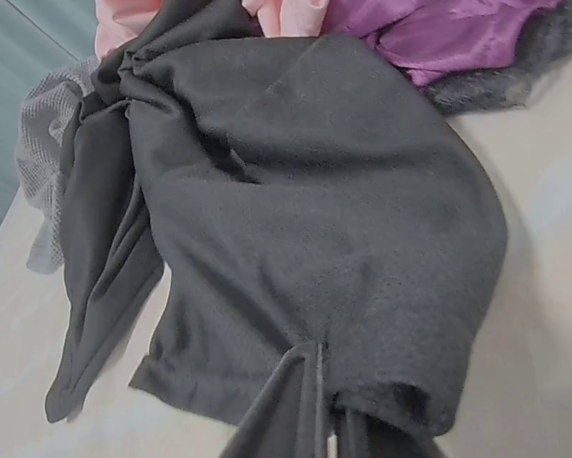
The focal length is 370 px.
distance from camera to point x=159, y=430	150mm
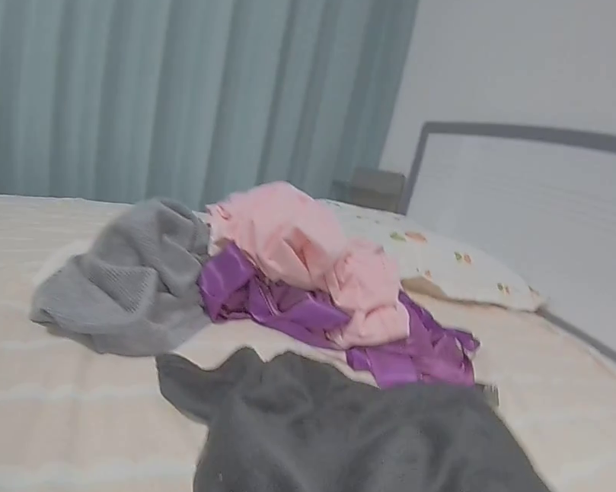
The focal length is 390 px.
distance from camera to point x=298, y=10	1498mm
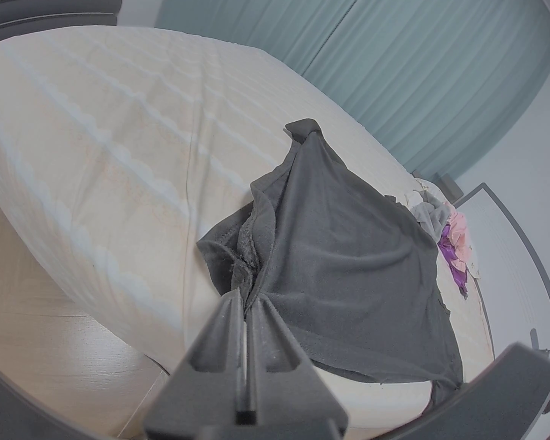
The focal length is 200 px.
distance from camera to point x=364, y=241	293mm
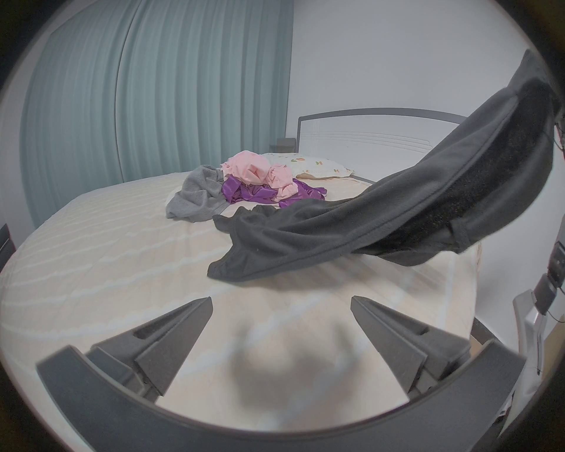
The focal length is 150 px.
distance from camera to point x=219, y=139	1274mm
